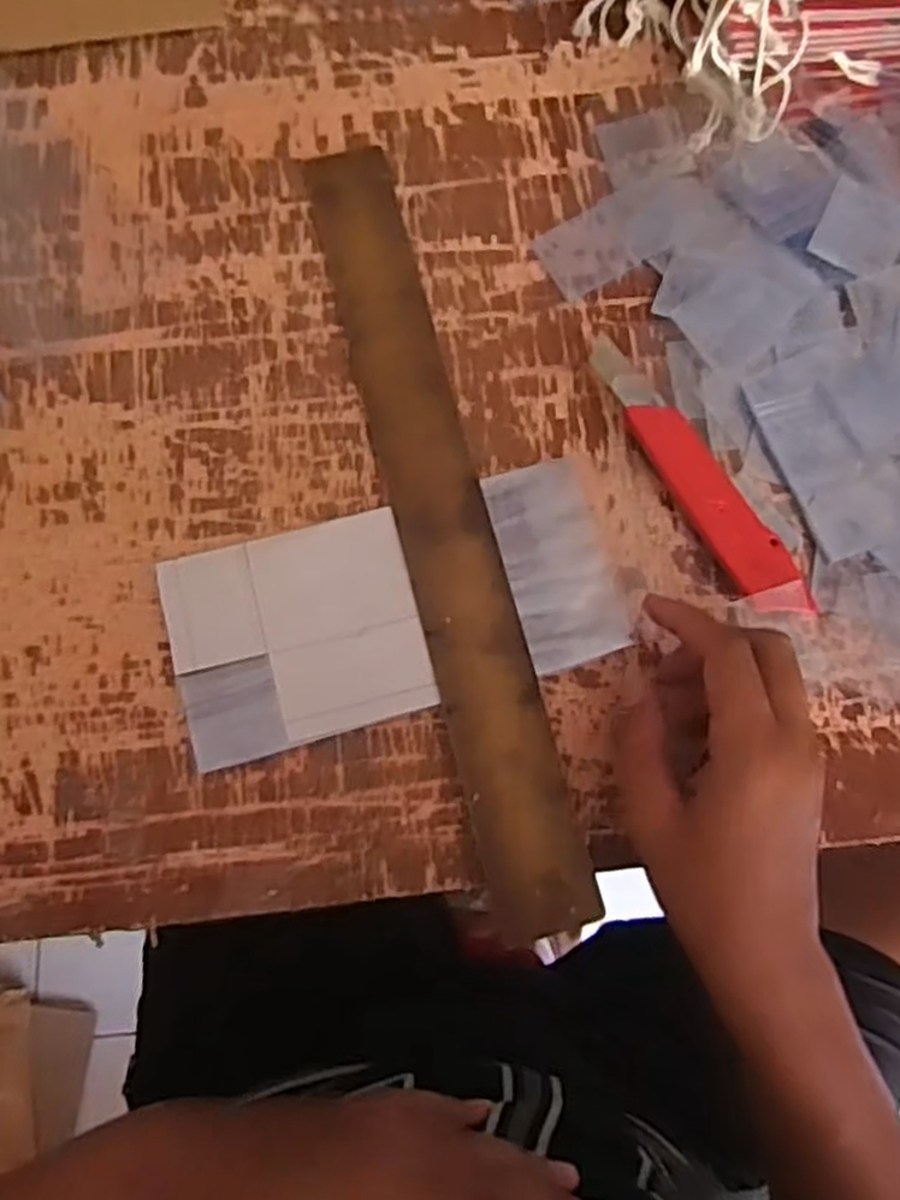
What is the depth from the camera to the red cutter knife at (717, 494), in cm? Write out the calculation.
Edges: (595, 338), (793, 614)
Physical size parallel to the image plane ≈ 17.1 cm
Size in pixels = √((793 - 595)² + (614 - 338)²) = 340 px
Focal length ≈ 860 px
Depth = focal length × physical size / size in pixels = 860 × 17.1 / 340 = 43.3 cm
